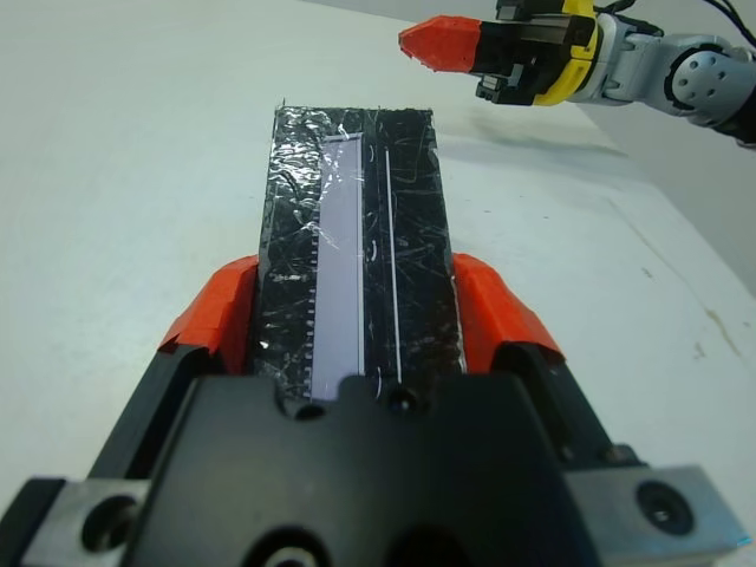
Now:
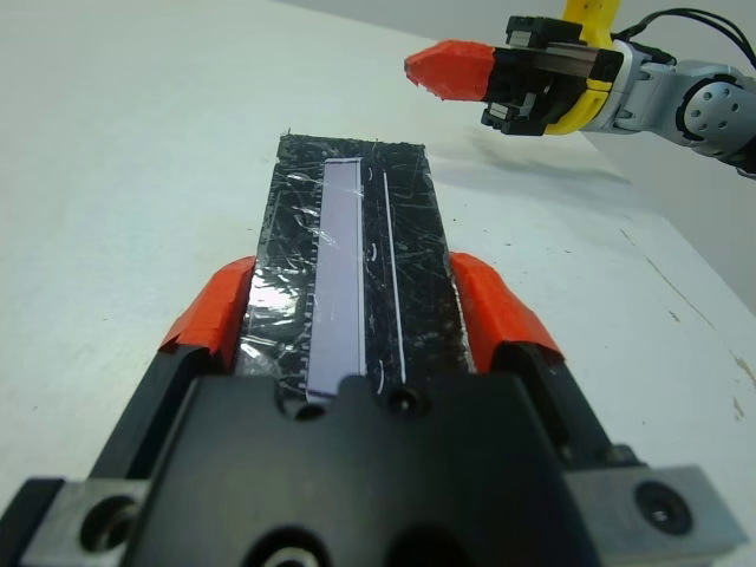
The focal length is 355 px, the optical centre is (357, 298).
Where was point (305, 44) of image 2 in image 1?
[321, 36]
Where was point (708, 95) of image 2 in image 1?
[694, 64]
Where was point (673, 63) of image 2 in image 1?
[660, 34]
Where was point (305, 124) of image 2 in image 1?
[313, 106]
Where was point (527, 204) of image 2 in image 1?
[515, 174]
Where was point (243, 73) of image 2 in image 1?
[261, 63]
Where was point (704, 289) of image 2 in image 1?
[683, 250]
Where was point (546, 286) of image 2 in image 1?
[518, 241]
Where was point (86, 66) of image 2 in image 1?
[124, 60]
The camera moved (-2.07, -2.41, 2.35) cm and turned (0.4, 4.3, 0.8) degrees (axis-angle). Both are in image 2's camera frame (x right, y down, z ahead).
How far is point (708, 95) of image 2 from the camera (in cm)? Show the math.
Match in image 1: (694, 64)
Lens distortion: too large to triangulate
Estimated depth ≈ 22.5 cm
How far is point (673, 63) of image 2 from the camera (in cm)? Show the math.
Match in image 1: (660, 34)
Lens distortion: too large to triangulate
Estimated depth ≈ 23.1 cm
